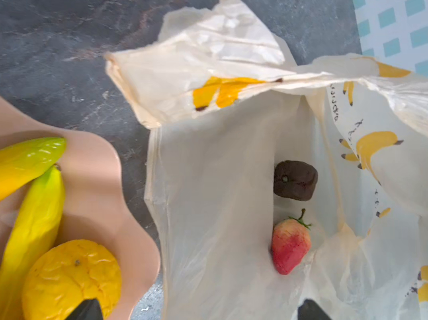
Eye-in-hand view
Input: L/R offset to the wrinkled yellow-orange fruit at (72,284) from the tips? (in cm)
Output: 8.0 left
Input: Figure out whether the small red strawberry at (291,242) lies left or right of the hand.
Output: right
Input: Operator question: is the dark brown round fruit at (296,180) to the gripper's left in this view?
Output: No
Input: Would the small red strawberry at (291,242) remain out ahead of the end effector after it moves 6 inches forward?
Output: Yes
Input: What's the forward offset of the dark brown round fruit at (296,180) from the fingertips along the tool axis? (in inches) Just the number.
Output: 10.3
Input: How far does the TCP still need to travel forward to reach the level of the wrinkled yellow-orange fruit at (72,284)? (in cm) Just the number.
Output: 6.4
